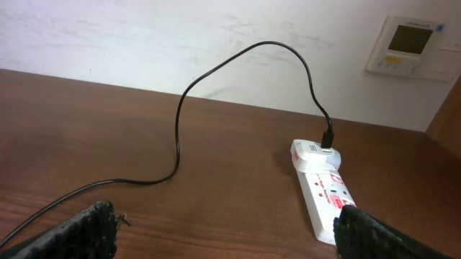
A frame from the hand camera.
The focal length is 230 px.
How much further along its pointing direction must the tool tip go to reach the level of the white adapter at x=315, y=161? Use a full sentence.
The along-axis distance from the fingertips to the white adapter works out to 23.4 centimetres.

Which way, and how far, should the hand shift sideways to be centered on the white adapter? Use a full sentence.
Seen from the wrist camera, the white adapter is offset from the fingertips by 13.2 centimetres right.

